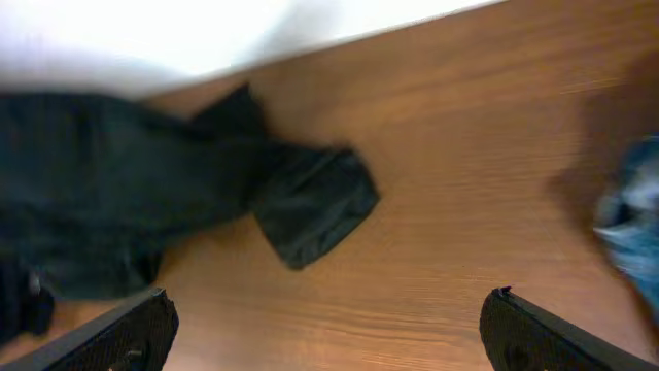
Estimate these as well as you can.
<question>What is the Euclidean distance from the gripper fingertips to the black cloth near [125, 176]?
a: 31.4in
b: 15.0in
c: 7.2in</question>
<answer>b</answer>
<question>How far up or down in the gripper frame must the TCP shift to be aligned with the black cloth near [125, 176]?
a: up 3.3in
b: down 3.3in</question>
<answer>b</answer>
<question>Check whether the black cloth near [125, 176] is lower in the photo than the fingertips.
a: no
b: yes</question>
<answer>a</answer>
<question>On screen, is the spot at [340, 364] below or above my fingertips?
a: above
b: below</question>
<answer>b</answer>
